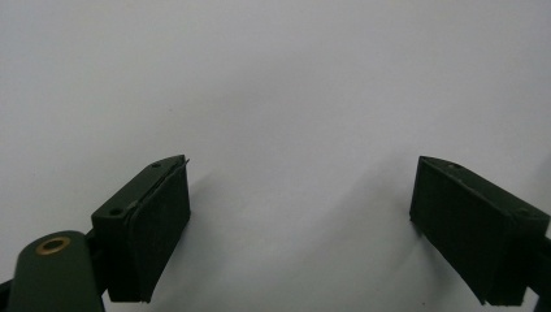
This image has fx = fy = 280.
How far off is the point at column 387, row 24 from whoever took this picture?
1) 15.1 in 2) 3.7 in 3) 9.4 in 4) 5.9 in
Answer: 4)
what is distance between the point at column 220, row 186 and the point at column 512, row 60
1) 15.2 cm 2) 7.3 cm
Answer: 1)
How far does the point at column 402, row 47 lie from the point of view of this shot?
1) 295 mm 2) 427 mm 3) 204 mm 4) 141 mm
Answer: 4)
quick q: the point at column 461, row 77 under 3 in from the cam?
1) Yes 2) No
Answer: 2)
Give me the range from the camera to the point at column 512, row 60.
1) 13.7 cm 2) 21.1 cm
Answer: 1)
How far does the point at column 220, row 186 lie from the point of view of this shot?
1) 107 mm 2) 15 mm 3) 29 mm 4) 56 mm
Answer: 1)
